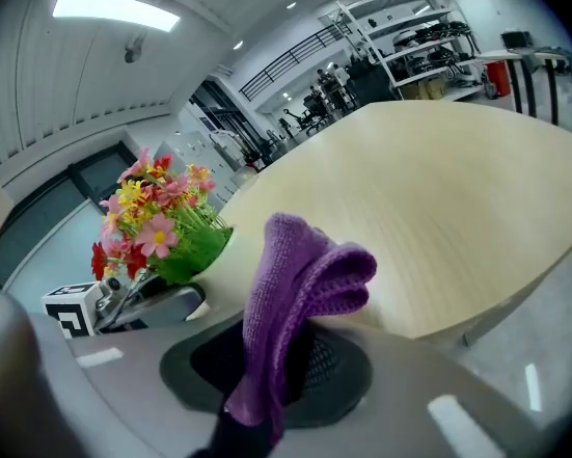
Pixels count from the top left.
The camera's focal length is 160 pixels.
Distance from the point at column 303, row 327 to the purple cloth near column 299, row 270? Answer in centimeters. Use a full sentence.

The segment joining the purple cloth near column 299, row 270 and the point at column 303, row 327 has a length of 3.6 cm.

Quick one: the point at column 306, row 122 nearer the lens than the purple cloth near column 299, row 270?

no

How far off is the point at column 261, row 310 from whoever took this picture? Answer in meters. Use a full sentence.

Relative to the camera, the point at column 261, row 310 sits at a depth of 0.074 m.

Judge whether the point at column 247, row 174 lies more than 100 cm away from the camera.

no

